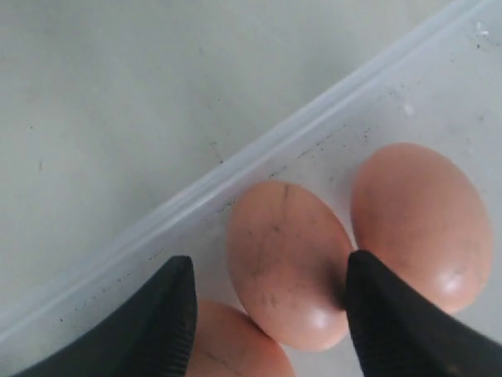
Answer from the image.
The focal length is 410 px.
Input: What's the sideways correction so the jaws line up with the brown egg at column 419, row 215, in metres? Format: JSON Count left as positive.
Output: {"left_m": -0.05}
